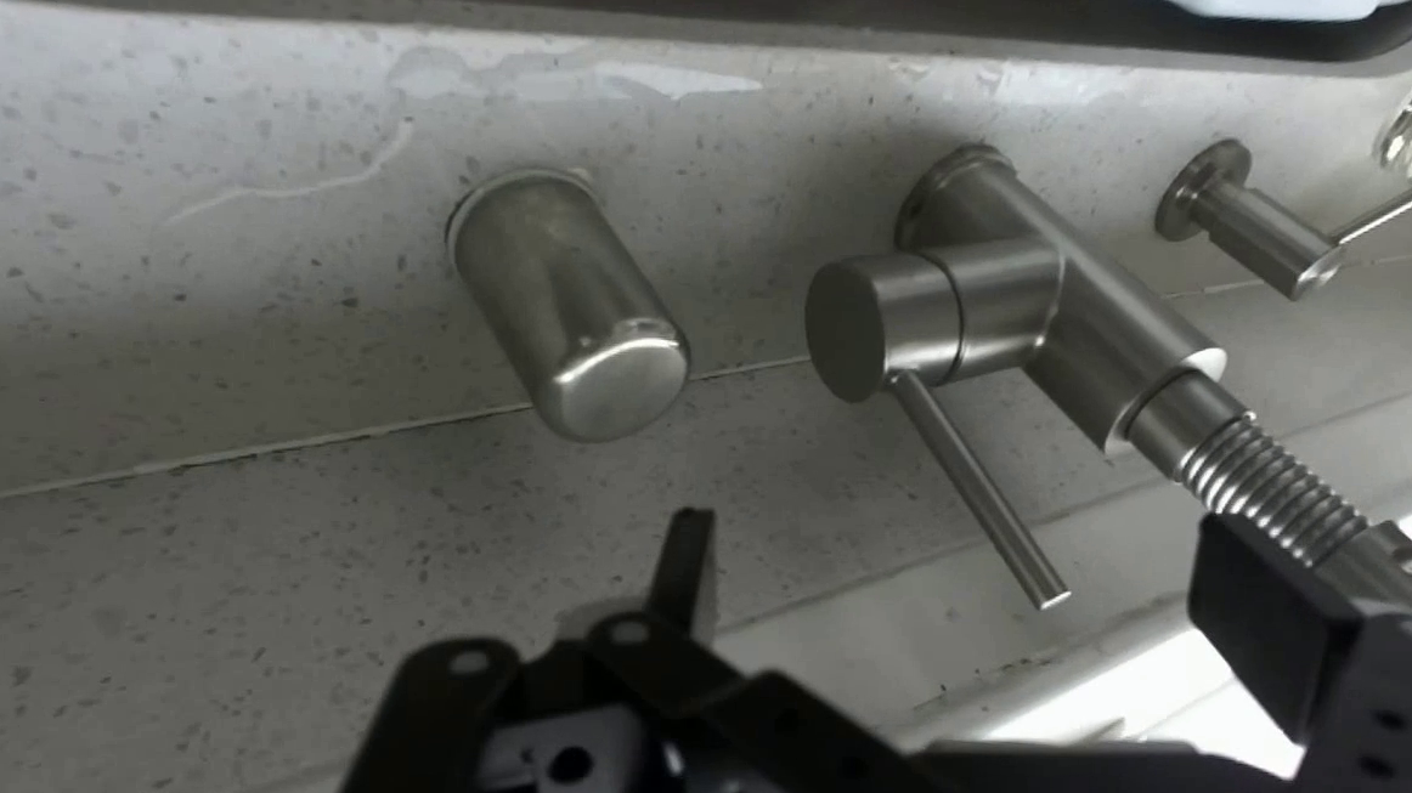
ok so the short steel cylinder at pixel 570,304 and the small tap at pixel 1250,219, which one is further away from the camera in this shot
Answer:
The small tap.
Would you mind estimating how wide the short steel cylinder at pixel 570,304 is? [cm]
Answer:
4.0 cm.
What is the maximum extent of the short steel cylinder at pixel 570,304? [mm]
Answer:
77 mm.
